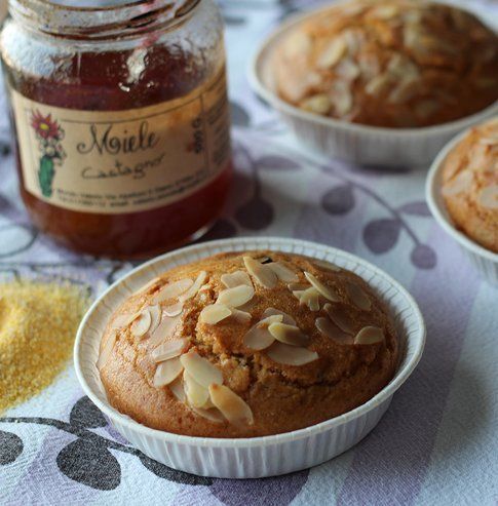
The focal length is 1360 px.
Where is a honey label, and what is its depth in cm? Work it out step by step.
Location: (123, 151)
Edges: (21, 161), (228, 141)
Size in the image = √((228 - 21)² + (161 - 141)²) = 208 px
Physical size ≈ 8.0 cm
Distance from the camera = focal length × physical size / size in the image = 1360 × 8.0 / 208 = 52.3 cm
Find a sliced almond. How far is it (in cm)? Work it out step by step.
Location: (291, 354)
Edges: (266, 352), (317, 357)
Size in the image = √((317 - 266)² + (357 - 352)²) = 51 px
Physical size ≈ 1.6 cm
Distance from the camera = focal length × physical size / size in the image = 1360 × 1.6 / 51 = 42.7 cm
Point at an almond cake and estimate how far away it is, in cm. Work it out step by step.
Location: (246, 346)
Edges: (99, 360), (394, 332)
Size in the image = √((394 - 99)² + (360 - 332)²) = 296 px
Physical size ≈ 9.6 cm
Distance from the camera = focal length × physical size / size in the image = 1360 × 9.6 / 296 = 44.1 cm
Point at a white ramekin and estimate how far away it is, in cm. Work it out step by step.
Location: (256, 446)
Edges: (83, 388), (416, 363)
Size in the image = √((416 - 83)² + (388 - 363)²) = 334 px
Physical size ≈ 10.7 cm
Distance from the camera = focal length × physical size / size in the image = 1360 × 10.7 / 334 = 43.6 cm
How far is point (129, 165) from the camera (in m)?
0.52
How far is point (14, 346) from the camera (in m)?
0.49
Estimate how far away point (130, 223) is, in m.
0.53
